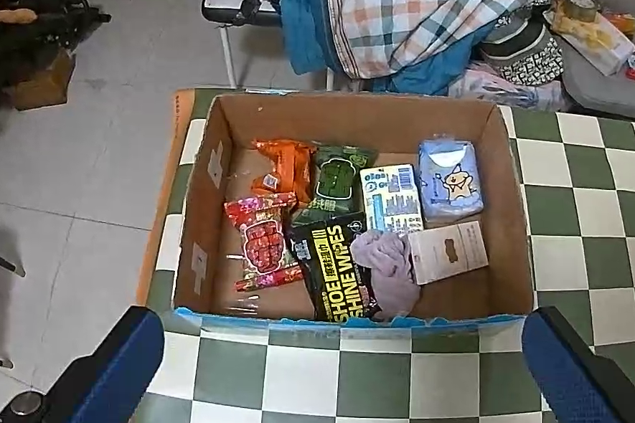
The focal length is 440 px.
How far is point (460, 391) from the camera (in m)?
0.438
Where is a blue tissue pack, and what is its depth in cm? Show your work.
Location: (449, 181)
Edge pixels: (418, 185), (479, 175)
Size in the image = √((479 − 418)² + (185 − 175)²) = 62 px
True size ≈ 7.6 cm
Distance from the camera = focal length × true size ÷ size in the image = 440 × 7.6 ÷ 62 = 53.9 cm
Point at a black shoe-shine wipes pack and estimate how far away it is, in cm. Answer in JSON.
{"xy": [334, 267], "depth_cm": 45.7}
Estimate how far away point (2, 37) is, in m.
1.254
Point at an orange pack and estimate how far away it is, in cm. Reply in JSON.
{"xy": [280, 163], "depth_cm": 50.4}
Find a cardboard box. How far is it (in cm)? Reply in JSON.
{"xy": [517, 210], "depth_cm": 42.5}
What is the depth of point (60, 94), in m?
1.502
